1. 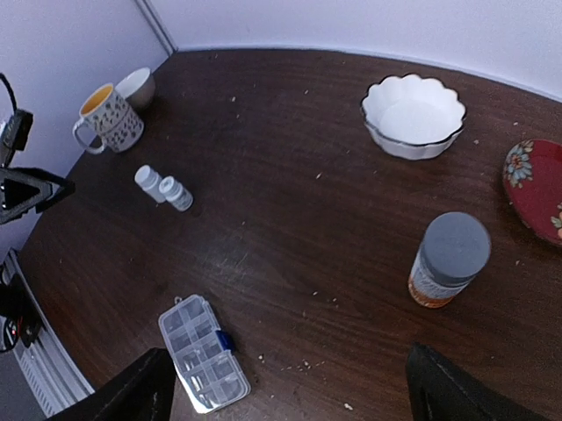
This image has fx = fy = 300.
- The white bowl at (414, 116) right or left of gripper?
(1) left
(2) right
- (2)
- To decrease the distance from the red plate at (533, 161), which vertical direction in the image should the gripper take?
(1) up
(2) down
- (1)
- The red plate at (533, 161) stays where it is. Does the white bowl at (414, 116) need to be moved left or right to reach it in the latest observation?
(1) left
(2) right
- (2)
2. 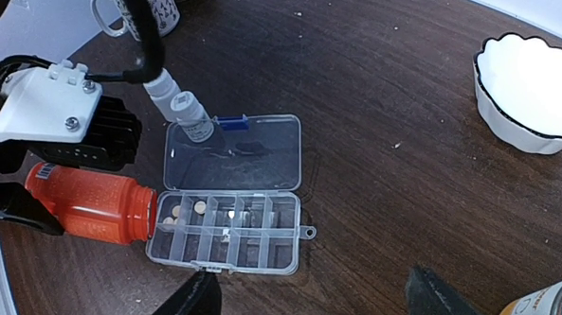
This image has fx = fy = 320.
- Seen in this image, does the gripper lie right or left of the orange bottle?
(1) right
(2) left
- (1)
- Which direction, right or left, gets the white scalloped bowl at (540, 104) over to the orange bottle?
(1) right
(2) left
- (2)
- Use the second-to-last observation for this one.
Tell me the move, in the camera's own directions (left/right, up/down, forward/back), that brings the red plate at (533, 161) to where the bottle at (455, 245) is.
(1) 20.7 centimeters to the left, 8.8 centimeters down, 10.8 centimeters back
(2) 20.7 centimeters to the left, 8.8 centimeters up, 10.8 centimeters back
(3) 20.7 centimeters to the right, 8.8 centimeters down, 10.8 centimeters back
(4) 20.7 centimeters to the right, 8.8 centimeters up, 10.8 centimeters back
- (1)
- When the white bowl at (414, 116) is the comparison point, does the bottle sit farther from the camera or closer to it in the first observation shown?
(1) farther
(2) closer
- (2)
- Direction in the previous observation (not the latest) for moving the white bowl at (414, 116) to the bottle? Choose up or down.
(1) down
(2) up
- (1)
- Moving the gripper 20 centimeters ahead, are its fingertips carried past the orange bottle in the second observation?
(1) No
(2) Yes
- (2)
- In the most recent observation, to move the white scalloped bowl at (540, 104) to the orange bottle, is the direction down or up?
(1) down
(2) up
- (1)
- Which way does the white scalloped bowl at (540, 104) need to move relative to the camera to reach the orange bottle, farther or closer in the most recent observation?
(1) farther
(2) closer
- (2)
